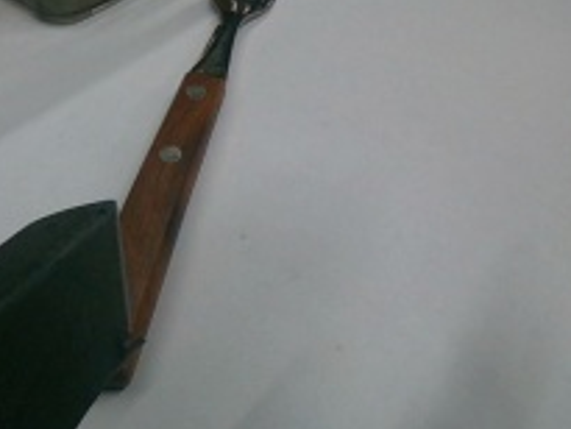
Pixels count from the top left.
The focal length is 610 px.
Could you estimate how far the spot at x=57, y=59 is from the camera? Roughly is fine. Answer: Around 0.20 m.
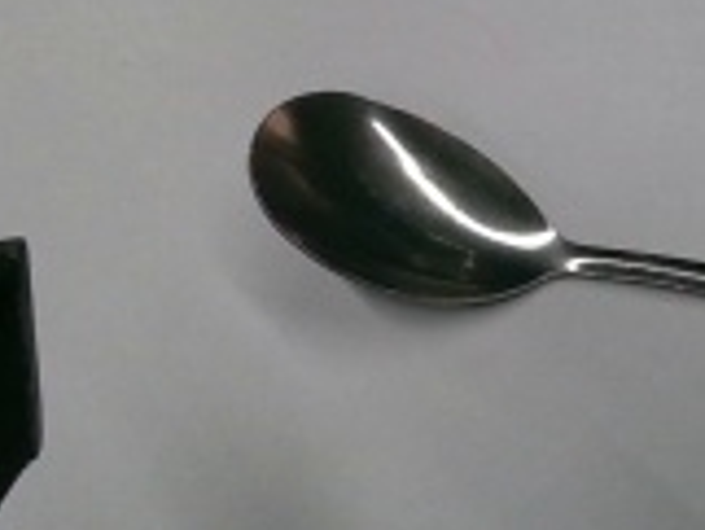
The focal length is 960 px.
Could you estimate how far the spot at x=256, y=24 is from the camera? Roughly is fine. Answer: Around 0.20 m.
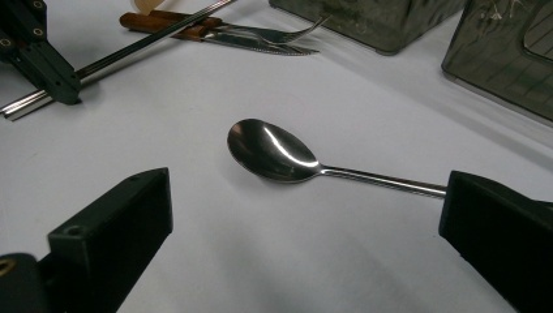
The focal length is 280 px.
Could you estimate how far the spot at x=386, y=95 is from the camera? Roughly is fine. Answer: Around 0.18 m.
